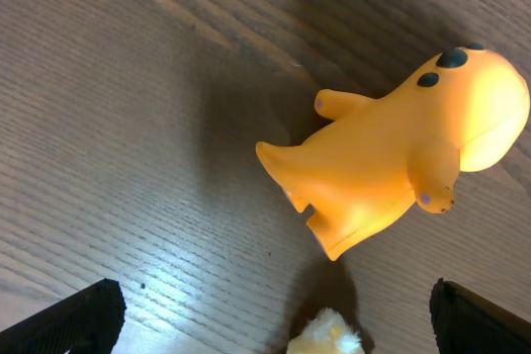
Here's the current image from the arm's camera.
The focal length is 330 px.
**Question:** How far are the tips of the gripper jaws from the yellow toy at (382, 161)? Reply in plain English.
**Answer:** roughly 8.9 cm

